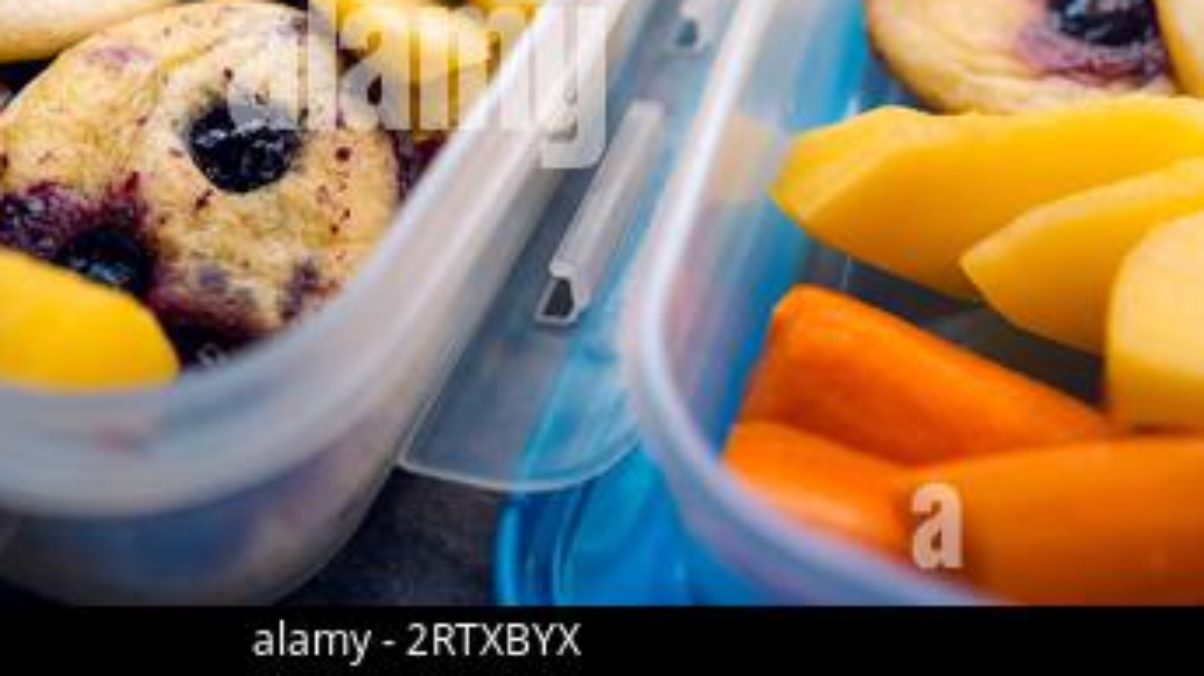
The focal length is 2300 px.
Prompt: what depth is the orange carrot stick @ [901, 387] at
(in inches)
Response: 11.7 inches

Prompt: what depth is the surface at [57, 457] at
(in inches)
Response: 10.6 inches

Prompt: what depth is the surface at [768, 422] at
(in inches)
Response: 11.9 inches

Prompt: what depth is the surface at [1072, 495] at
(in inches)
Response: 10.9 inches

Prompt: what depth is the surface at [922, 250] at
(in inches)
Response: 12.6 inches

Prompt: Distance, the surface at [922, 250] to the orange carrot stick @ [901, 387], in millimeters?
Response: 29 millimeters

